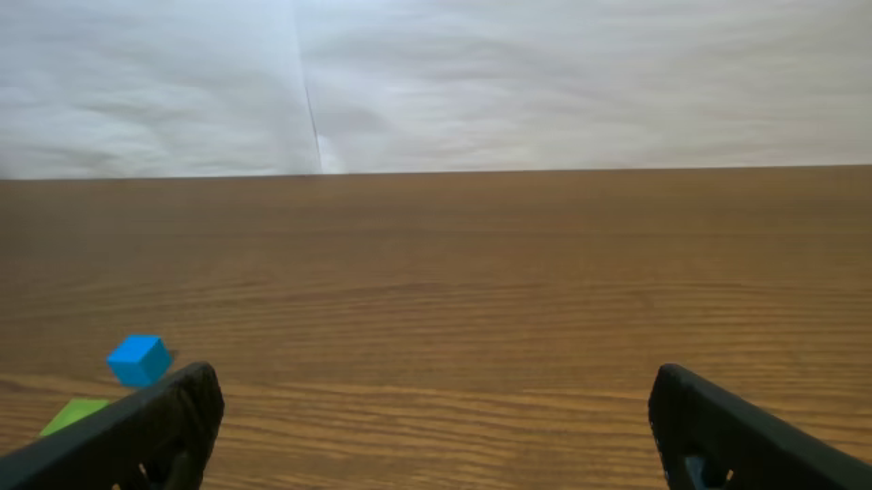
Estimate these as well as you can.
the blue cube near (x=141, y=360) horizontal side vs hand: left
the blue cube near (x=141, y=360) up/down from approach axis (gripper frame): 14.8 cm down
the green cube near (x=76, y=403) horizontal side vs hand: left
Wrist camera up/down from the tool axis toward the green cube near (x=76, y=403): down
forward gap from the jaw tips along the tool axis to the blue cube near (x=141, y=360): 16.7 cm
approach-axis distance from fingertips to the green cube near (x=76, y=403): 12.6 cm
